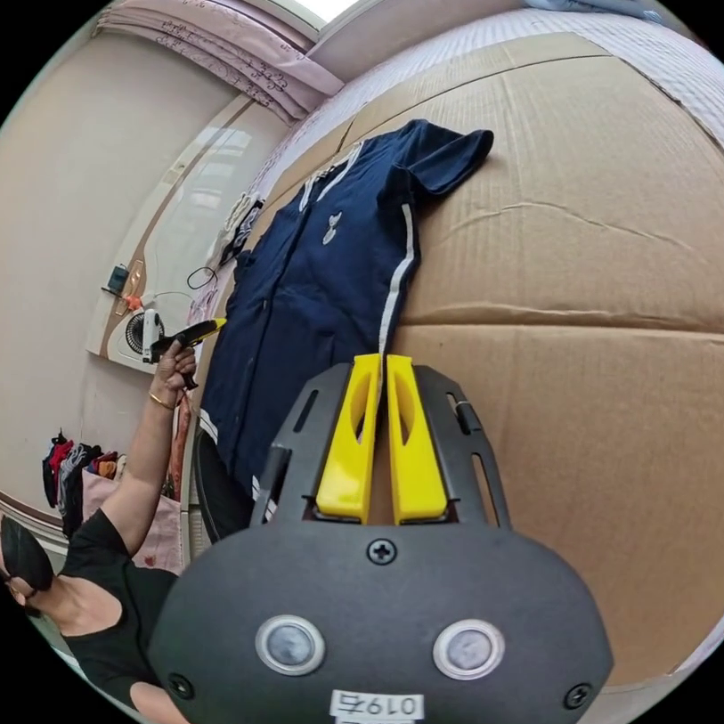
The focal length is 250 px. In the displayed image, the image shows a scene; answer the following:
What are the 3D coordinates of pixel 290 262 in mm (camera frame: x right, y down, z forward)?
(-218, -298, 712)

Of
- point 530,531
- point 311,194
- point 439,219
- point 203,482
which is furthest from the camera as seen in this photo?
point 203,482

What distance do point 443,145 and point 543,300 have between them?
0.45 m

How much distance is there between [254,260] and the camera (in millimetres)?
1089

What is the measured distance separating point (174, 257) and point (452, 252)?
9.148 ft

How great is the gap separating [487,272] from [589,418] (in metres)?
0.22

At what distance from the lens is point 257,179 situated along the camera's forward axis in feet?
7.50

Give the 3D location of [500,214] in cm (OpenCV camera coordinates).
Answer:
(20.4, -22.4, 30.2)

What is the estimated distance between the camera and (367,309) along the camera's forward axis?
424mm

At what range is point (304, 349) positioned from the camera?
54.4 centimetres

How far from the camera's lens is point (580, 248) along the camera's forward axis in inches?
8.38

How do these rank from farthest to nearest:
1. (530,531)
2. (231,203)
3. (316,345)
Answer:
(231,203) → (316,345) → (530,531)

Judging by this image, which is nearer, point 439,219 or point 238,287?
point 439,219

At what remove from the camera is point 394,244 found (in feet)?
1.35

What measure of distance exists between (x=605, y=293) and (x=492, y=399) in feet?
0.60

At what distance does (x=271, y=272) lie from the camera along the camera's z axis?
2.703 feet

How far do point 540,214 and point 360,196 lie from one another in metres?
0.46

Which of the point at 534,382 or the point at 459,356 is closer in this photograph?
the point at 534,382

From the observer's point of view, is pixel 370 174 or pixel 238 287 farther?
pixel 238 287

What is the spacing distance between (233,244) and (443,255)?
1.87m

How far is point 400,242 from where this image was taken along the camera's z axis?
15.85 inches

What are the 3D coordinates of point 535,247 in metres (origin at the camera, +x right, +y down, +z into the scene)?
(0.222, -0.151, 0.256)

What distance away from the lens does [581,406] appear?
189mm
